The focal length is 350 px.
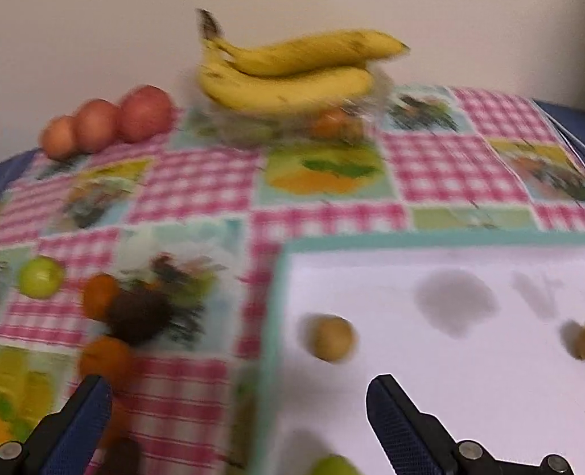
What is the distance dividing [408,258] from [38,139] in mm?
631

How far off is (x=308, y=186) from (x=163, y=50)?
12.28 inches

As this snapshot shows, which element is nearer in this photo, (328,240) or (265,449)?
(265,449)

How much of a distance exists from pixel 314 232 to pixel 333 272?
38 millimetres

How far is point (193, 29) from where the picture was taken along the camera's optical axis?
0.394 m

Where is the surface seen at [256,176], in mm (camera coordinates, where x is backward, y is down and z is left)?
(-312, -55, 32)

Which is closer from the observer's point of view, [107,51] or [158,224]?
[158,224]

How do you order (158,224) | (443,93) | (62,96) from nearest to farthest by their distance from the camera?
(158,224)
(443,93)
(62,96)

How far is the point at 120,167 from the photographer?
0.374 meters

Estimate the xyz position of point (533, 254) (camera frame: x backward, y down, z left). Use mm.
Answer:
(-213, 5, -179)

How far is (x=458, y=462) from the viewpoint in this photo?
6.3 centimetres

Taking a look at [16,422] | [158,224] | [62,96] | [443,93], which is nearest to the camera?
[16,422]

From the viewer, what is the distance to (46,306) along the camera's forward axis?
248 millimetres

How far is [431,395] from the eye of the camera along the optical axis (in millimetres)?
169

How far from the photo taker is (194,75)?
0.442m

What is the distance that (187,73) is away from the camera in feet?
1.442

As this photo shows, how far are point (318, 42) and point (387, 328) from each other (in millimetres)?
271

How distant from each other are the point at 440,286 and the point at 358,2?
35.3 centimetres

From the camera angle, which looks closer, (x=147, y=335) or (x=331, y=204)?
(x=147, y=335)

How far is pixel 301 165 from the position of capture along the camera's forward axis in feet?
1.043

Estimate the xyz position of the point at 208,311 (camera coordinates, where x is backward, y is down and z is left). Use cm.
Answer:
(-22.8, 5.0, 5.7)

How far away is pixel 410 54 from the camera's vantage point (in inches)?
15.69

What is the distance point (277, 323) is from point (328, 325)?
0.093 feet
